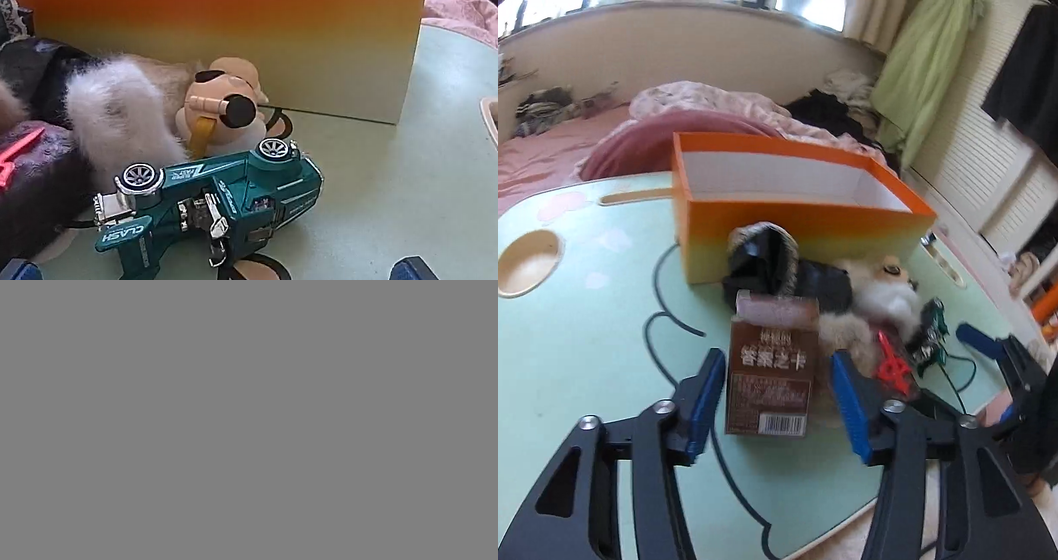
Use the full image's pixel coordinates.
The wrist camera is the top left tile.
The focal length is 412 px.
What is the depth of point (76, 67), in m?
0.163
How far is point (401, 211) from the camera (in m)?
0.142
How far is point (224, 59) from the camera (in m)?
0.171
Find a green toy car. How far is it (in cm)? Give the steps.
Location: (217, 199)
Edges: (193, 161), (224, 263)
Apparent size = sqrt((224 - 193)**2 + (263 - 161)**2) = 107 px
True size ~ 3.3 cm
Depth = focal length * true size / apparent size = 412 * 3.3 / 107 = 12.7 cm
